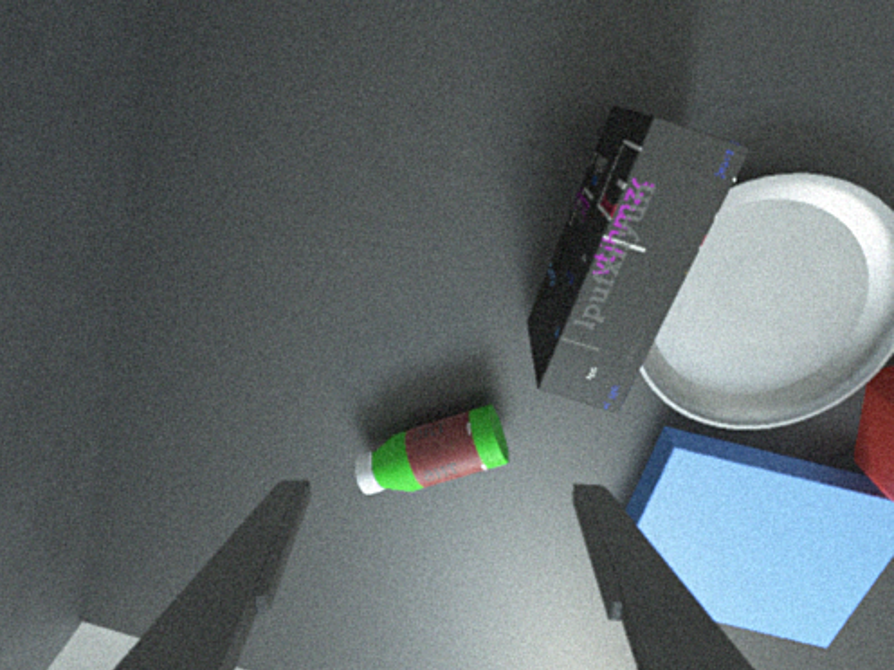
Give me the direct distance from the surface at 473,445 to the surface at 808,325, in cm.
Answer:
24
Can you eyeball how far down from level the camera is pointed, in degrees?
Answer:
67
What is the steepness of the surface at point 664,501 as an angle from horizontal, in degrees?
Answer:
0
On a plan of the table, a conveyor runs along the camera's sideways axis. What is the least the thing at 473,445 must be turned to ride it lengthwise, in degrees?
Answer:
22
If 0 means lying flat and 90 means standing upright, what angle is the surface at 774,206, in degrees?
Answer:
3
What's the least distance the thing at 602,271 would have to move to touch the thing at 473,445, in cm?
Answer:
6
